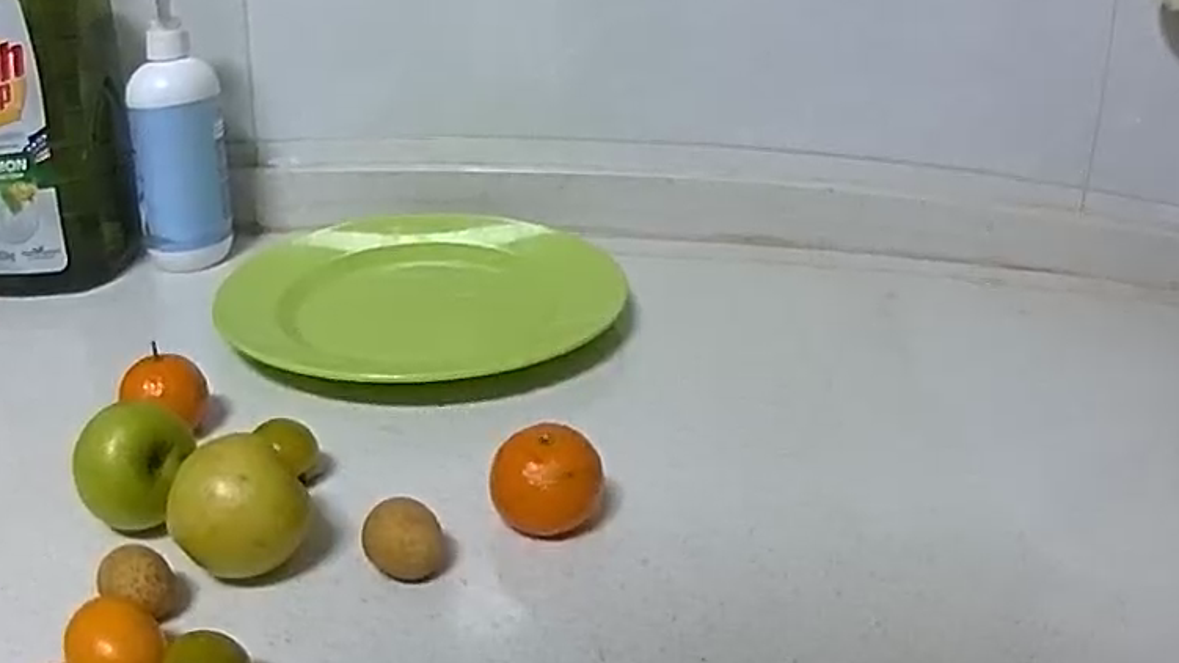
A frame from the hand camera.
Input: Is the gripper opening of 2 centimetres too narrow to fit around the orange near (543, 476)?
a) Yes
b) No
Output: a)
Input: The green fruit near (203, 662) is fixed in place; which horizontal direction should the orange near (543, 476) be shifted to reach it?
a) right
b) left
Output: b)
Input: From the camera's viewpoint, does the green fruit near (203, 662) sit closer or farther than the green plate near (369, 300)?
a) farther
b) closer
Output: b)
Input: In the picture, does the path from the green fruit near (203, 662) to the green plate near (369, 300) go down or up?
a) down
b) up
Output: b)
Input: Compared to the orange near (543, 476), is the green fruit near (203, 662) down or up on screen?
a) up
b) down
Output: b)
